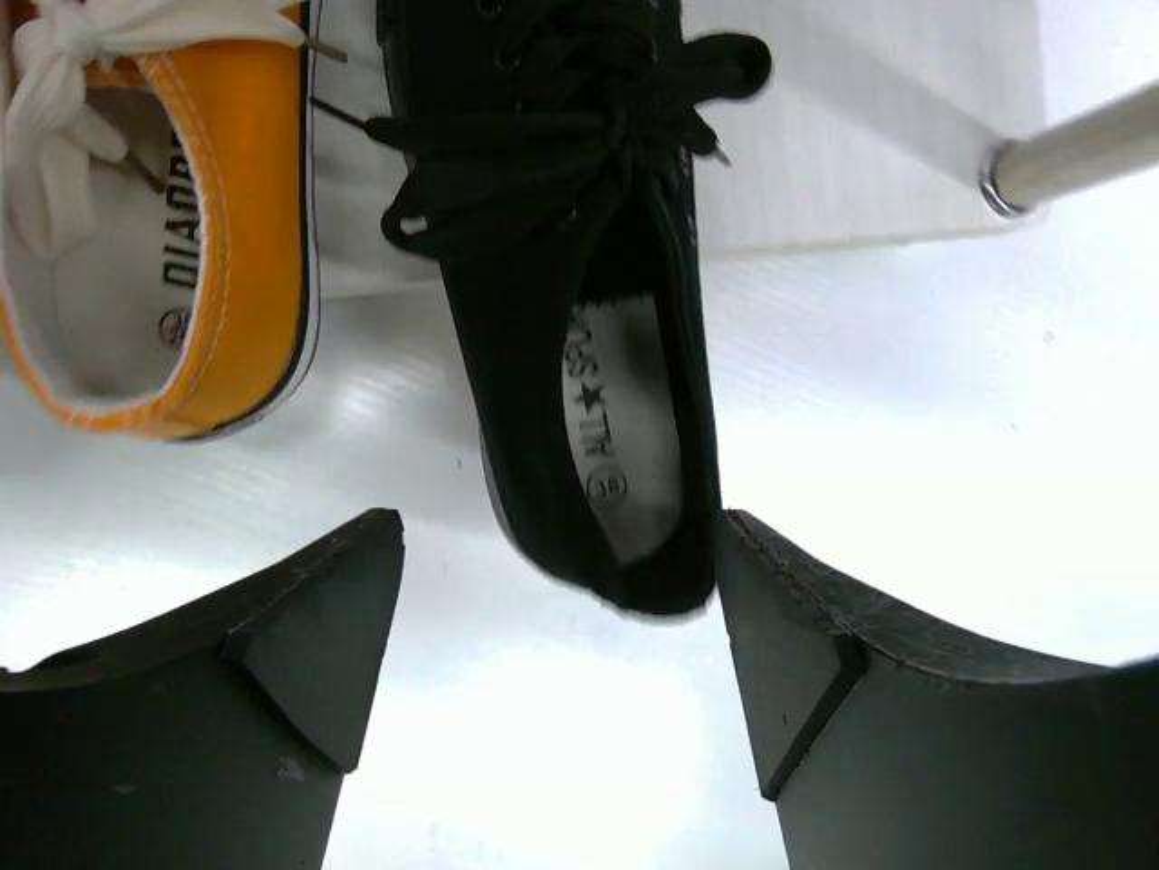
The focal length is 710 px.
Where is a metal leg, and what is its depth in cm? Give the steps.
Position in the image: (1078, 153)
Endpoints: (1064, 122), (1091, 187)
Span in pixels = √((1091 - 1064)² + (187 - 122)²) = 70 px
True span ≈ 2.5 cm
Distance = focal length × true span / span in pixels = 710 × 2.5 / 70 = 25.4 cm
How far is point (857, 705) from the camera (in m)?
0.074
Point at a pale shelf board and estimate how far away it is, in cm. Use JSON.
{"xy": [852, 164], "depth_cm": 26.1}
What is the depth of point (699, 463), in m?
0.192
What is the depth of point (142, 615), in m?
0.265
